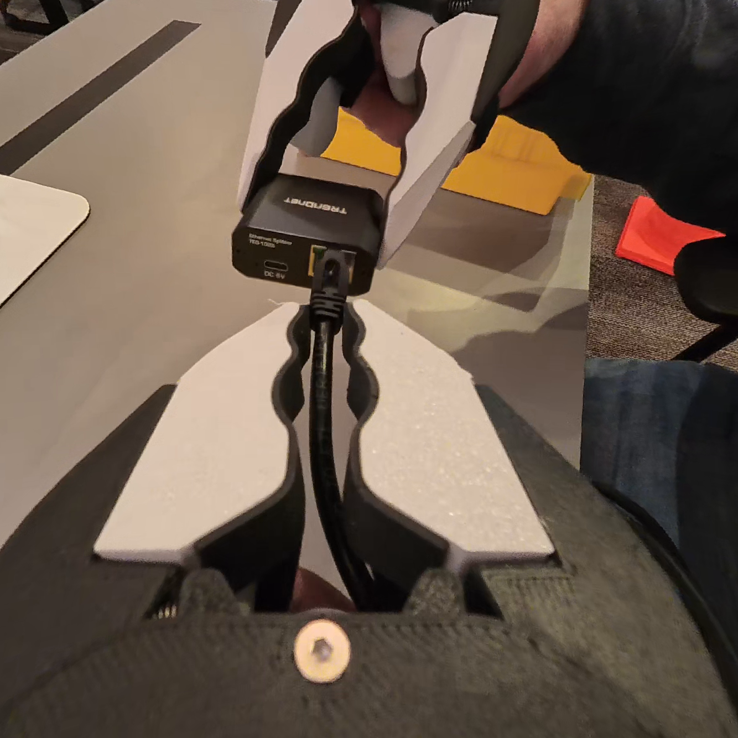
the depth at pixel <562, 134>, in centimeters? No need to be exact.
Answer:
It's 28 cm away.
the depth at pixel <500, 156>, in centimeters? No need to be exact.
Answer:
It's 39 cm away.
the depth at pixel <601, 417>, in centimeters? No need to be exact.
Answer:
It's 36 cm away.
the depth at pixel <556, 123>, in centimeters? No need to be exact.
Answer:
It's 28 cm away.
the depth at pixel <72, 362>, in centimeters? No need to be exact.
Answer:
It's 31 cm away.
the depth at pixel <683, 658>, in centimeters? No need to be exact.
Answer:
It's 6 cm away.
